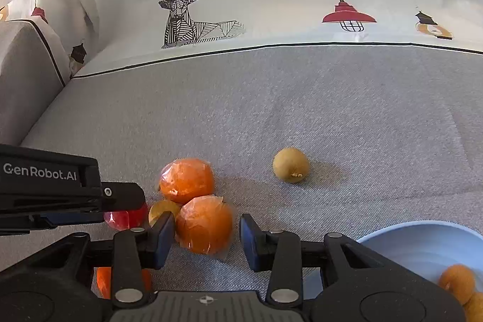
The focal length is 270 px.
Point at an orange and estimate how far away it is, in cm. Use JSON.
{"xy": [185, 180], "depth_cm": 18.7}
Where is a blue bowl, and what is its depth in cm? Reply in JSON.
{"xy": [425, 247], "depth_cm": 11.5}
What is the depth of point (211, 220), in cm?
15.5
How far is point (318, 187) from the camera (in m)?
0.182
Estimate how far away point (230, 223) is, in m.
0.160
